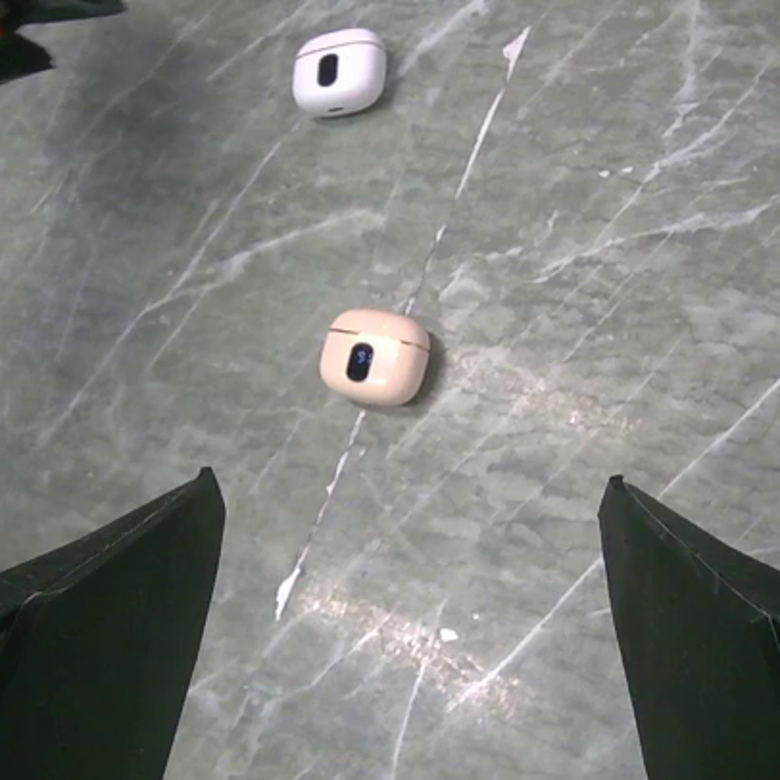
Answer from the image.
Operator: How wide does the hand have to open to take the beige case at (396, 341) in cm? Tell me briefly.
Robot: Best guess: 5.2 cm.
